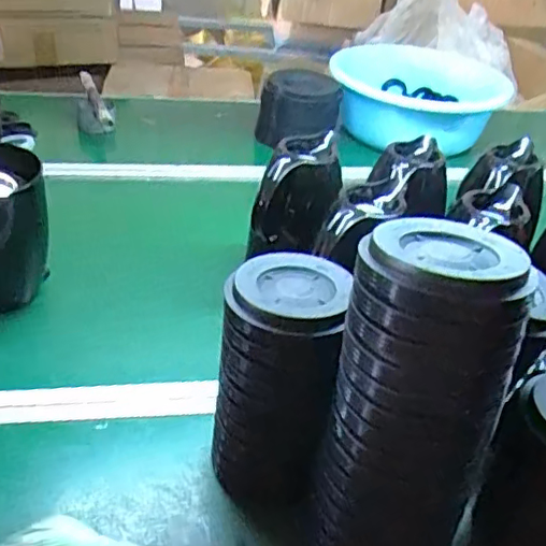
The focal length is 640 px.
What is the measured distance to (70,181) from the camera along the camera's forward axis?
1074 millimetres

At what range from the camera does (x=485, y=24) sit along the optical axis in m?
1.952

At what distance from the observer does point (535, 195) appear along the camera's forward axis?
3.037 feet

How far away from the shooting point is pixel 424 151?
35.58 inches

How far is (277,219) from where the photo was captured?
2.745 feet

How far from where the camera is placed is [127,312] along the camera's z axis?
32.41 inches

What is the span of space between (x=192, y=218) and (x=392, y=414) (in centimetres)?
72.0

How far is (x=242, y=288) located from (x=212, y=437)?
216mm

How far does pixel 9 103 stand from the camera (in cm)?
120.6

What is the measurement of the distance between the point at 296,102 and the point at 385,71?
1.178 feet

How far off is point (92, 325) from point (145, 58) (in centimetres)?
127.0

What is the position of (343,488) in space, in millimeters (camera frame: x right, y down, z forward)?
(58, 180, 534)

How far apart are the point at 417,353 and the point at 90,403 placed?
1.322 ft

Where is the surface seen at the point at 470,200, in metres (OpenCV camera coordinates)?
(0.246, -0.091, 0.806)

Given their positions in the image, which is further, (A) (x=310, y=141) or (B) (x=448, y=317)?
(A) (x=310, y=141)

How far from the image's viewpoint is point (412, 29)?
2076 millimetres

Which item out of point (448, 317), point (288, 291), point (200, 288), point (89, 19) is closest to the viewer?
point (448, 317)

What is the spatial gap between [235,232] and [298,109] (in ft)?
0.995

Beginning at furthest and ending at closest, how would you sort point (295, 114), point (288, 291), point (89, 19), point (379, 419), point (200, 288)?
point (89, 19) > point (295, 114) > point (200, 288) > point (288, 291) > point (379, 419)

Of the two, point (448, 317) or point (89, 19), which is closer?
point (448, 317)

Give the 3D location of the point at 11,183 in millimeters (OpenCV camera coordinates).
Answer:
(-306, -105, 728)

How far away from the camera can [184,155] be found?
4.560 ft
